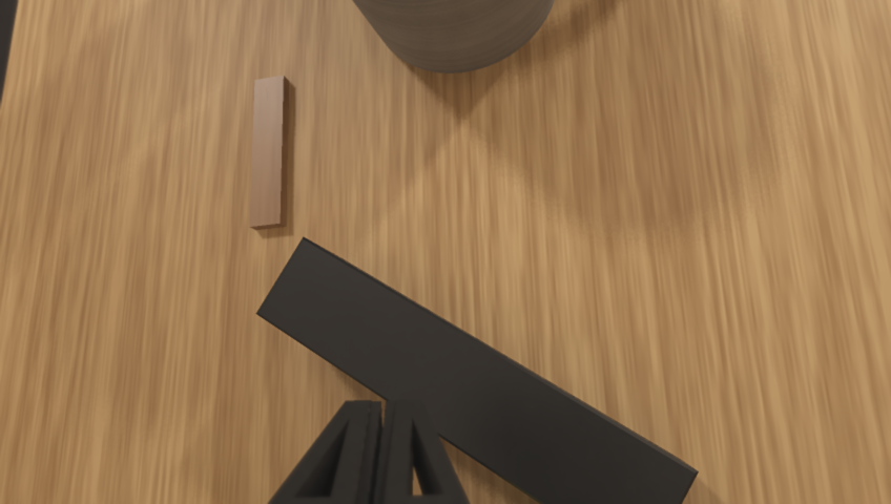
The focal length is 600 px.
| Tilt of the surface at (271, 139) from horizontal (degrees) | 0° |
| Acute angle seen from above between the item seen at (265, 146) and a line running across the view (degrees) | 87° |
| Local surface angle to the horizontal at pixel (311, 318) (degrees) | 0° |
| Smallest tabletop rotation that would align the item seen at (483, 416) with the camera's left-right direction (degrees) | 31° |
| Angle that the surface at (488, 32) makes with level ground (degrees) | 86° |
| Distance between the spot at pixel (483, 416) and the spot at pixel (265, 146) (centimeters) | 13.8 cm |
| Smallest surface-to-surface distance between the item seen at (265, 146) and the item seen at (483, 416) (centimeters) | 2.8 cm |
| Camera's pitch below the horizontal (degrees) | 71° |
